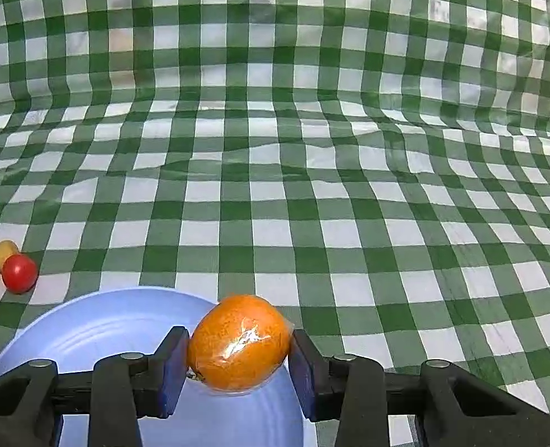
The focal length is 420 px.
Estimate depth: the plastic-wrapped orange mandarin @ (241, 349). roughly 13.0 centimetres
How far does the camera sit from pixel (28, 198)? roughly 36.8 centimetres
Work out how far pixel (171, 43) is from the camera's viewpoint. roughly 49.6 centimetres
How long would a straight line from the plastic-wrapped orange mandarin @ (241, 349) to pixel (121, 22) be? roughly 49.3 centimetres
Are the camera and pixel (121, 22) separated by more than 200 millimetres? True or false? true
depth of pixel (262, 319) roughly 13.8 centimetres
